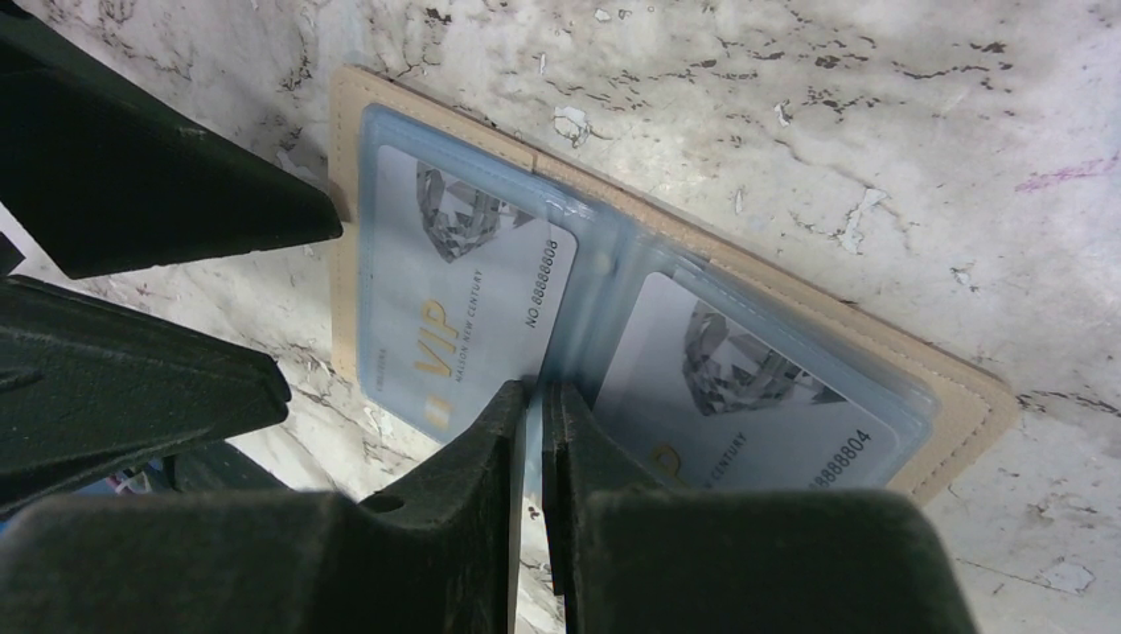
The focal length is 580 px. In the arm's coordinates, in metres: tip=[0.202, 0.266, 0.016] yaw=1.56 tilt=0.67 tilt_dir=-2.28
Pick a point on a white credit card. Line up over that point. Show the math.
White credit card: at (730, 422)
Where the gripper would land: (552, 379)
Error right in the image ~ 0.051 m
Error up in the image ~ 0.012 m, ignoring height (the point only appears below the landing spot because of the viewpoint)
Image right, in the arm's axes = (cos(yaw), sin(yaw)) = (cos(1.56), sin(1.56)) = (0.011, 1.000)
Image up, in the arm's axes = (-sin(yaw), cos(yaw)) = (-1.000, 0.011)
Move = error right * image right + error up * image up = 0.051 * (0.011, 1.000) + 0.012 * (-1.000, 0.011) = (-0.011, 0.051) m
New position = tip + move = (0.202, 0.266) + (-0.011, 0.051) = (0.191, 0.317) m
Distance to move = sqrt((-0.011)**2 + 0.051**2) = 0.052 m
Lined up before the move (within 0.02 m)? 0.052 >= 0.02, so no
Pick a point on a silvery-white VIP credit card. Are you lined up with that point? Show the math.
Silvery-white VIP credit card: at (464, 264)
Where the gripper would land: (552, 379)
Error right in the image ~ -0.020 m
Error up in the image ~ 0.032 m
Image right, in the arm's axes = (cos(yaw), sin(yaw)) = (cos(1.56), sin(1.56)) = (0.011, 1.000)
Image up, in the arm's axes = (-sin(yaw), cos(yaw)) = (-1.000, 0.011)
Move = error right * image right + error up * image up = -0.020 * (0.011, 1.000) + 0.032 * (-1.000, 0.011) = (-0.032, -0.020) m
New position = tip + move = (0.202, 0.266) + (-0.032, -0.020) = (0.170, 0.246) m
Distance to move = sqrt((-0.032)**2 + (-0.020)**2) = 0.038 m
Lined up (within 0.02 m)? 0.038 >= 0.02, so no
